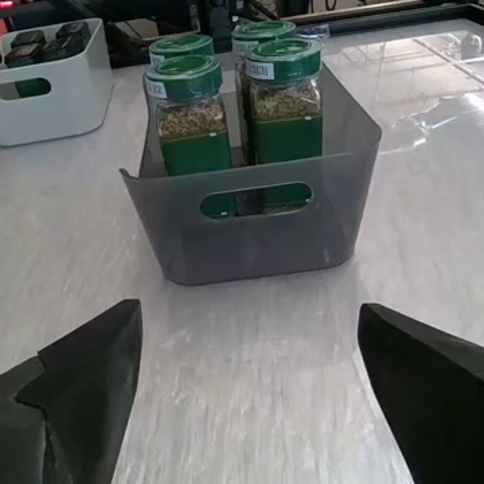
How much length does the green lid at [283, 59] have? Tell me briefly.
I'd put the green lid at [283, 59] at 1.7 inches.
For this image, determine the depth of the green-lidded spice jar at [182, 81]. Tell me briefly.
I'd estimate 9.7 inches.
